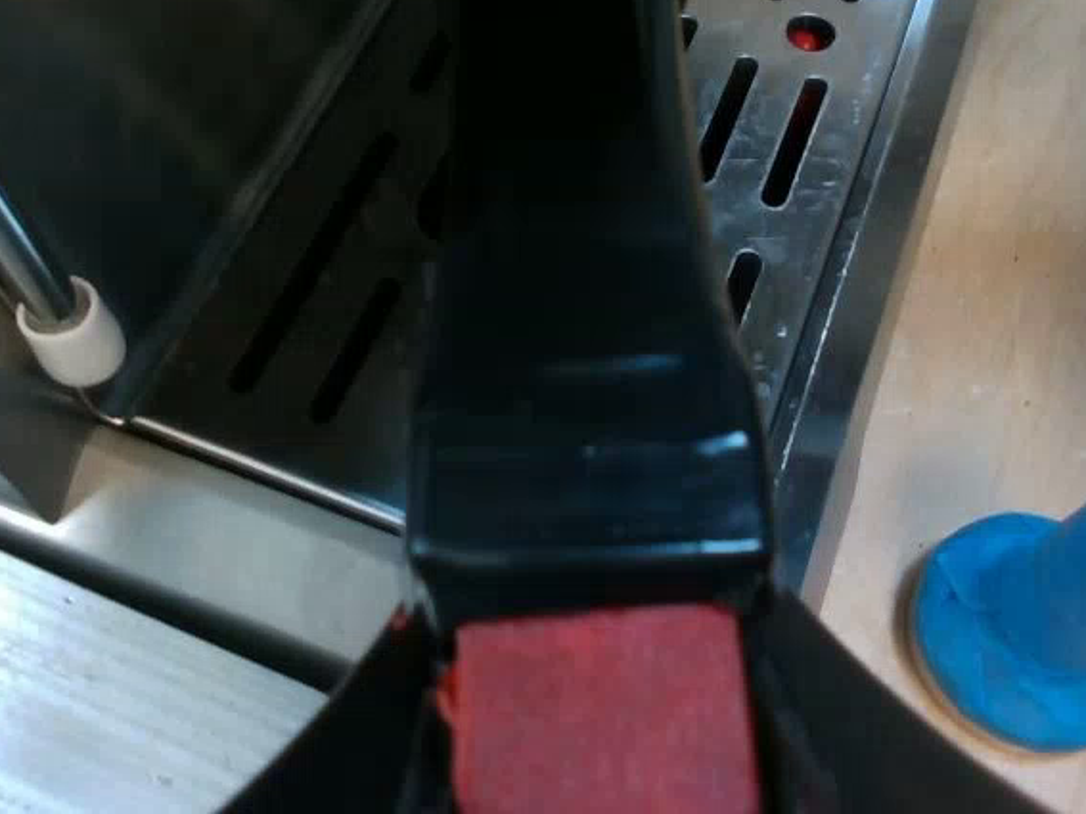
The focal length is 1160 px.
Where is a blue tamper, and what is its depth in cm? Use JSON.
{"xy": [1037, 631], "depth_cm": 22.5}
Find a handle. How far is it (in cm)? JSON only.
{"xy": [567, 278], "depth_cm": 8.9}
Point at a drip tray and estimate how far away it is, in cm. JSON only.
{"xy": [816, 106], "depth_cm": 25.3}
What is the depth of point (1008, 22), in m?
0.342
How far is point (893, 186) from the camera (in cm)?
24.5
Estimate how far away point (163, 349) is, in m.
0.216
